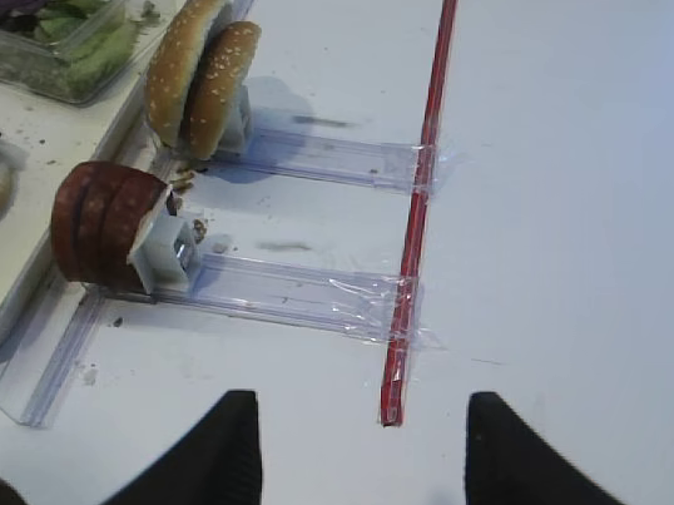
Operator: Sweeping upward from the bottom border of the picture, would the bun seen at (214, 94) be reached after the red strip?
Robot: Yes
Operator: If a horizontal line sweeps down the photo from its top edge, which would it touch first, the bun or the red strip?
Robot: The bun
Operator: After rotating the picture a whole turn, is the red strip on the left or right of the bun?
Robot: Right
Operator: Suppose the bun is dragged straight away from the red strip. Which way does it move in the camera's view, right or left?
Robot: Left
